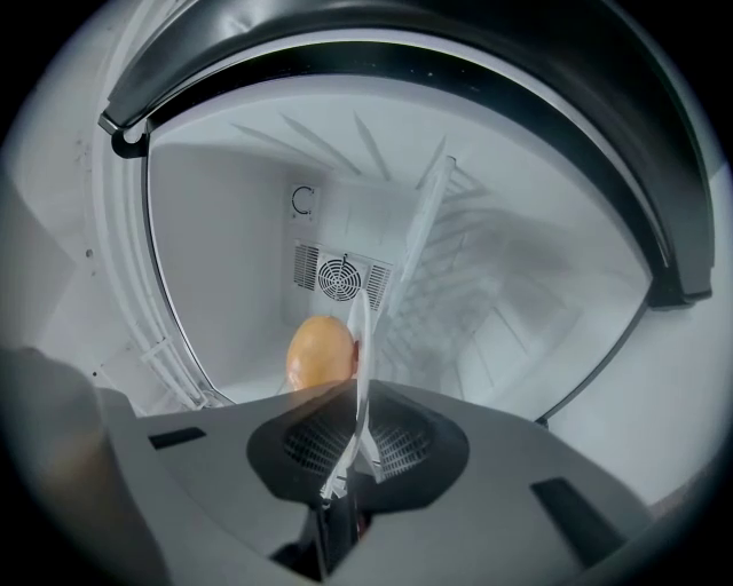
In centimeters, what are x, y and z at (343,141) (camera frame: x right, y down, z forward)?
(-1.4, -10.2, 9.3)

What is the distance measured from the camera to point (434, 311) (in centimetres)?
30.7

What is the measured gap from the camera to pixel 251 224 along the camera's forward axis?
22.4 centimetres

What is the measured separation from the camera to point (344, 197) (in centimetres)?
24.9

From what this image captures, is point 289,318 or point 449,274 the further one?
point 289,318

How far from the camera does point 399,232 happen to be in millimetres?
258

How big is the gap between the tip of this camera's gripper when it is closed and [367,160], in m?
0.174

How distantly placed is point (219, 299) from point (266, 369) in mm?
171

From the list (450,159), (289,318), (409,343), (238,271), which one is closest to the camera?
(450,159)

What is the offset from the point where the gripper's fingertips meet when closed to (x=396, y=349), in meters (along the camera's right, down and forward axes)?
(0.079, 0.067, 0.260)

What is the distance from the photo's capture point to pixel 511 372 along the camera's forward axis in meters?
0.159

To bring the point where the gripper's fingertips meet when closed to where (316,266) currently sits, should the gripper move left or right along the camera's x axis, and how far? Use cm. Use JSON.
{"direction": "left", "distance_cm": 8.1}

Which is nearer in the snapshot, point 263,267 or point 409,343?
point 263,267

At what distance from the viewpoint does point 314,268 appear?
317 mm

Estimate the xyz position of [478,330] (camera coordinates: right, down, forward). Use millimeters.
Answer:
(194, 60, 259)

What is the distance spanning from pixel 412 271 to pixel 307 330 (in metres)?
0.098

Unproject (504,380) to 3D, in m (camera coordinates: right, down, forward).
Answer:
(0.172, 0.105, 0.164)

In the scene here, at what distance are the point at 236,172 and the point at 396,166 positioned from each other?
0.191 meters

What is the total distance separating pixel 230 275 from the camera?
0.220 metres

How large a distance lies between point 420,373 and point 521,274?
29.6 centimetres

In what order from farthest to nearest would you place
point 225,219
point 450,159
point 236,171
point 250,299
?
1. point 250,299
2. point 225,219
3. point 236,171
4. point 450,159

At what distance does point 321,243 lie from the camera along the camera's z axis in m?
0.293

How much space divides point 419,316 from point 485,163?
0.281 meters

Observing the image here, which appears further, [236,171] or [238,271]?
[238,271]

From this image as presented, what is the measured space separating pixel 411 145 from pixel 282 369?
0.385 metres

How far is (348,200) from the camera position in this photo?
250mm

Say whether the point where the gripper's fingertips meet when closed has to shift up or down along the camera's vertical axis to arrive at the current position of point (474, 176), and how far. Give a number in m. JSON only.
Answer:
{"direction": "up", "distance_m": 0.125}
